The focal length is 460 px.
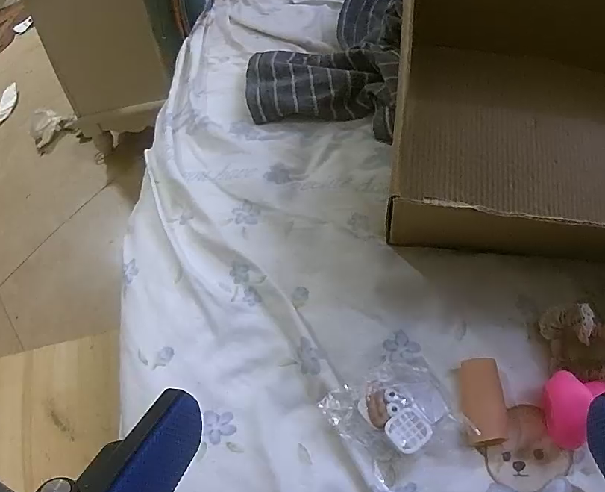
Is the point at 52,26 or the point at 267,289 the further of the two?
the point at 52,26

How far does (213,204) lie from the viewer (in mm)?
348

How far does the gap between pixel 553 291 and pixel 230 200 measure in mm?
244

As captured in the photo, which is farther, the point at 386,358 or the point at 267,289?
the point at 267,289

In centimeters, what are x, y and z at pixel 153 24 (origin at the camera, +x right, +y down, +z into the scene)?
(-22.9, -31.5, 58.8)

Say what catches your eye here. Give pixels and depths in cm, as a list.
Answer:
- pink toy [568,410]: 19.5 cm
- bed [265,317]: 28.9 cm

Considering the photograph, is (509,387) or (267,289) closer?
(509,387)

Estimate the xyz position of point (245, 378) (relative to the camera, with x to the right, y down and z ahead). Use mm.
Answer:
(-36, 79, 267)

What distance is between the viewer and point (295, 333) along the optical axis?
11.02 inches

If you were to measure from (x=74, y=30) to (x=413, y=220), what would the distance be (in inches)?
34.49

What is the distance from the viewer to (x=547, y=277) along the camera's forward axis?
0.923 ft

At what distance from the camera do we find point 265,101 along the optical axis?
1.262 feet

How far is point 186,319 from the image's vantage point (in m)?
0.295

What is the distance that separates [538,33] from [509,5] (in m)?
0.042

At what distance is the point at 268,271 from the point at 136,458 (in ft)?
0.742

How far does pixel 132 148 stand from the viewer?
1120mm

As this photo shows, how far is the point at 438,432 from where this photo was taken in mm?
234

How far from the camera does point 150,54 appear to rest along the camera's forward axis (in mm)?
845
